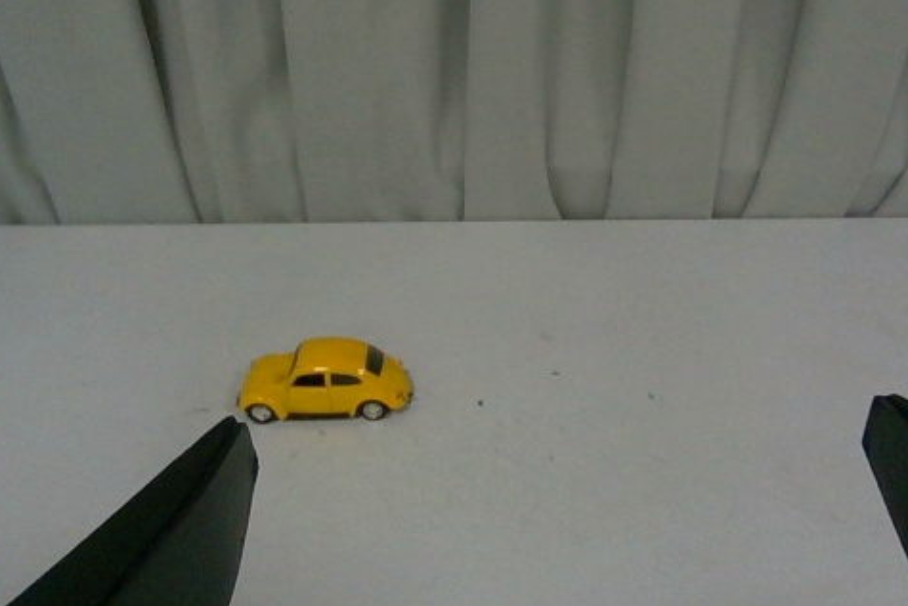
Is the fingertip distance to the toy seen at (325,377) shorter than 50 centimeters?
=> yes
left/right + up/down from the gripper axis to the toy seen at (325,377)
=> 8.8 centimeters to the left, 20.9 centimeters down
